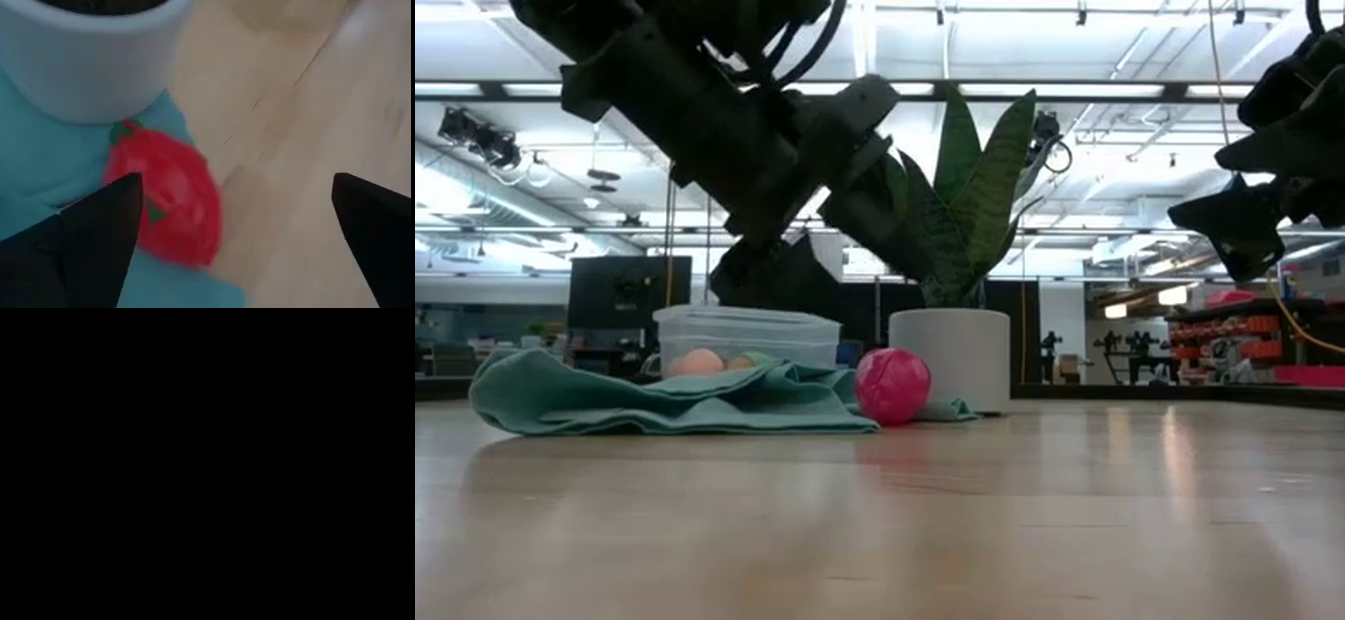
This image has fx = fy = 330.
Question: The gripper tips — how far from the pot at (79, 36)? Give it in cm.
Answer: approx. 8.2 cm

